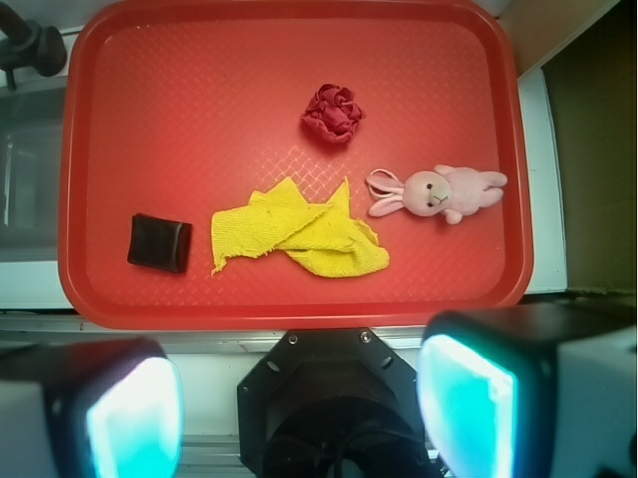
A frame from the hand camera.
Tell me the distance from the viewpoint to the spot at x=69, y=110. 28.1 cm
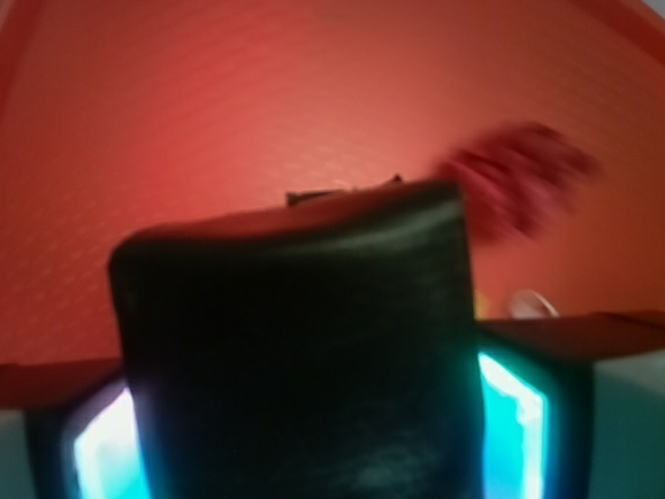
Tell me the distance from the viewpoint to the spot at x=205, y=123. 16.2 cm
